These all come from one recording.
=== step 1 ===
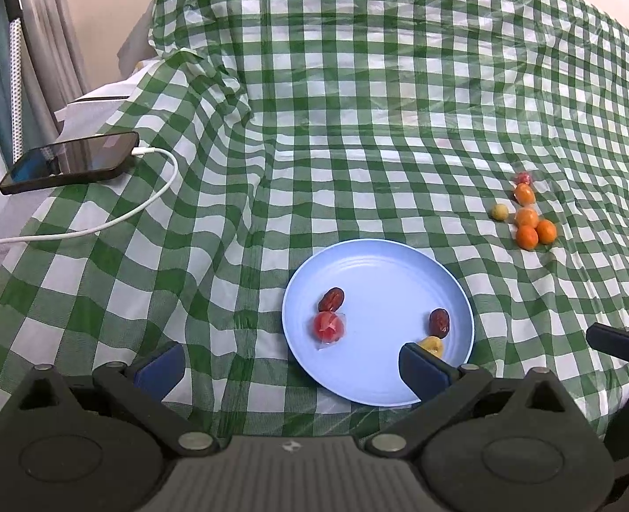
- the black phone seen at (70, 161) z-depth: 24.9 cm
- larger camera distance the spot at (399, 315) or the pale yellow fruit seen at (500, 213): The pale yellow fruit seen at (500, 213)
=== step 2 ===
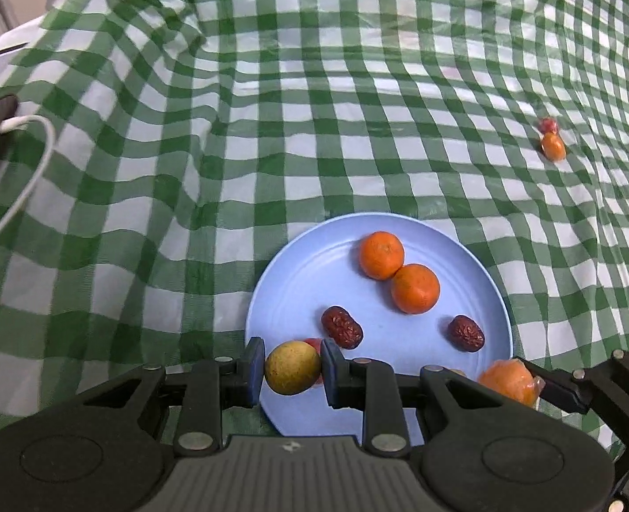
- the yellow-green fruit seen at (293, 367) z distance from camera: 12.5 cm
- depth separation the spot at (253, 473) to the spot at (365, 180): 26.2 cm
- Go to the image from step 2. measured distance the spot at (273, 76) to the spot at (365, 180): 21.3 cm
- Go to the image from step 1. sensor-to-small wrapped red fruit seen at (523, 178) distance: 50.0 cm
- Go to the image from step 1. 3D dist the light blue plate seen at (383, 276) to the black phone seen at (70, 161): 36.3 cm
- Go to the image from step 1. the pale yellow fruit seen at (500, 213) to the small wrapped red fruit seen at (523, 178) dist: 12.9 cm
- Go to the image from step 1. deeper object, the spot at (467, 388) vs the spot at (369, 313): The spot at (369, 313)
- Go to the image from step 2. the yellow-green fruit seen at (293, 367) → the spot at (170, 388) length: 5.3 cm
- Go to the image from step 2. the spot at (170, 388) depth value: 8.6 cm
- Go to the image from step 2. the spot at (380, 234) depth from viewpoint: 25.1 cm
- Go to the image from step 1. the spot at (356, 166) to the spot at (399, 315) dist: 28.5 cm
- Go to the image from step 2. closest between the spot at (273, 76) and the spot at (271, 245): The spot at (271, 245)
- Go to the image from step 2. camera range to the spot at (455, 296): 25.1 cm
